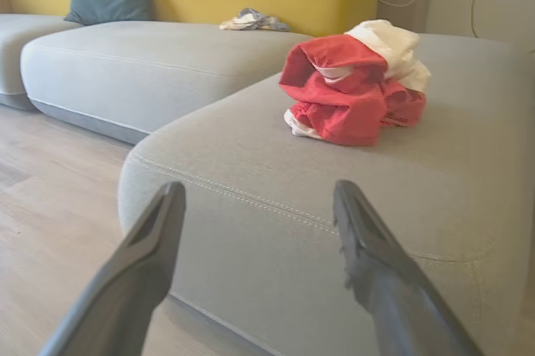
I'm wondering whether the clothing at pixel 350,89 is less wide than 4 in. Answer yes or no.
No
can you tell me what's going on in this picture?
a gripper is reaching toward a grey couch with a crumpled red and white cloth on it, and there's more seating and a wood-look floor behind.
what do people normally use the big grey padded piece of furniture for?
sitting or lounging on
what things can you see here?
grey sofa sections, crumpled red and white fabric, a small cloth bundle, a teal cushion, a yellow backrest, wood-look floor, gripper fingers
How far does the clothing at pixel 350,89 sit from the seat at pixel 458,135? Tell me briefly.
Approximately 6.7 in.
